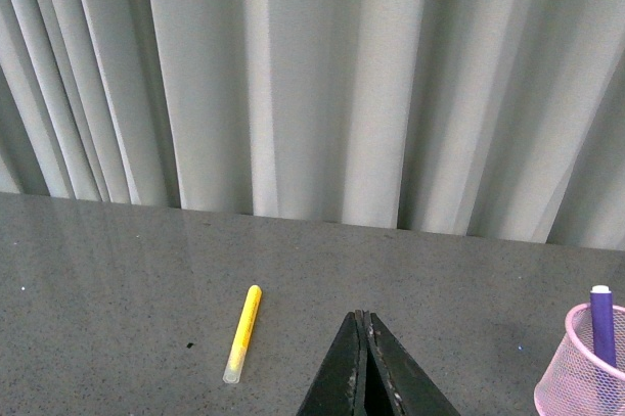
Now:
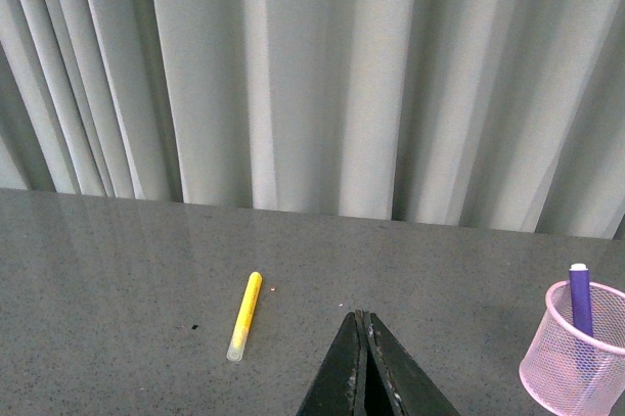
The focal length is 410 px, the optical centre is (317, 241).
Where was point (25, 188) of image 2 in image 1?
[17, 192]
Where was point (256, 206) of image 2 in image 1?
[256, 213]
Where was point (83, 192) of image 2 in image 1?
[77, 197]
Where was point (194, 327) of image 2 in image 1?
[189, 345]
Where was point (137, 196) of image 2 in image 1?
[133, 201]
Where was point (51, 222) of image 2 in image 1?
[43, 228]
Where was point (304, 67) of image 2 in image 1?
[307, 70]
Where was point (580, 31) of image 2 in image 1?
[600, 34]
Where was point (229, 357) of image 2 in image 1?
[226, 379]
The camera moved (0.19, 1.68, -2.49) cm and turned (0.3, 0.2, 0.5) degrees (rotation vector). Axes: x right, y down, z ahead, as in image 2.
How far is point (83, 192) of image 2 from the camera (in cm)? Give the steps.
In image 1: (77, 197)
Lens distortion: small
With the camera's turn undone = (77, 197) rotated by (-0.3, -0.2, -0.5) degrees = (75, 201)
Parallax in y = 201 - 192 = 9 px, too small to triangulate
Depth by eye ~ 70.9 cm
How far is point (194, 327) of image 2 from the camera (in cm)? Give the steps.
In image 1: (189, 345)
Lens distortion: small
With the camera's turn undone = (189, 345) rotated by (-0.3, -0.2, -0.5) degrees = (188, 349)
Parallax in y = 349 - 327 = 22 px
Pixels from centre = 349 - 241 = 108 px
Depth = (focal length * move down - pixels from centre * move ahead) / parallax = (410 * 1.68 - 108 * (-2.49)) / 22 = (688.8 - (-268.92)) / 22 = 957.72 / 22 = 43.5 cm
